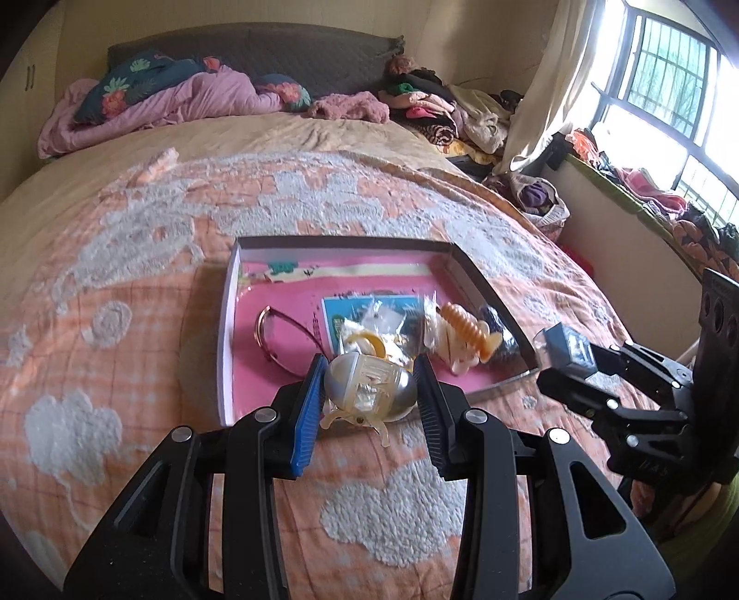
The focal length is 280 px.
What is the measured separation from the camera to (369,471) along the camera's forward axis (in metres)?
0.190

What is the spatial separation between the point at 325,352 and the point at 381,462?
11.3 centimetres

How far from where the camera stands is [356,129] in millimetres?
1067

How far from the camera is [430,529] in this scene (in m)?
0.162

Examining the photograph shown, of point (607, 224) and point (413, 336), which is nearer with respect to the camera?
point (413, 336)

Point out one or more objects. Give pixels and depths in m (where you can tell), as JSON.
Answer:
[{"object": "orange ridged clip", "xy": [464, 323], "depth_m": 0.271}, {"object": "dark red bangle", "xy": [282, 339]}, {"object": "grey tray", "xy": [227, 333], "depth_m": 0.233}, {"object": "pink blanket", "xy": [176, 102], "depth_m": 0.847}, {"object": "window", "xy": [670, 88]}]

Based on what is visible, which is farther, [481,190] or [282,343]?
[481,190]

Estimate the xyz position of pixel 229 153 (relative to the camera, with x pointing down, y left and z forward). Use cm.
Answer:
(-37.7, 37.2, 63.0)

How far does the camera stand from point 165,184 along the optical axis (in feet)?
1.447

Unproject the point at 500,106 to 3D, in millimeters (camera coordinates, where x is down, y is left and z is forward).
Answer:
(-1291, -906, 1495)

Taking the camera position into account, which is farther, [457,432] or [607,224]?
[607,224]

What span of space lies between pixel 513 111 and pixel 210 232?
205.9cm

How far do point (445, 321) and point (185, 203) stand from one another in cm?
45.0

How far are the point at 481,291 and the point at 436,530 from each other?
28.5 centimetres

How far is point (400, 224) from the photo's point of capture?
0.484 metres

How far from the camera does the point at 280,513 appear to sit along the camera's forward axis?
15.0 centimetres

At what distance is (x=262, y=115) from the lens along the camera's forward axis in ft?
3.616

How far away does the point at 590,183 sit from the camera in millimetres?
1292
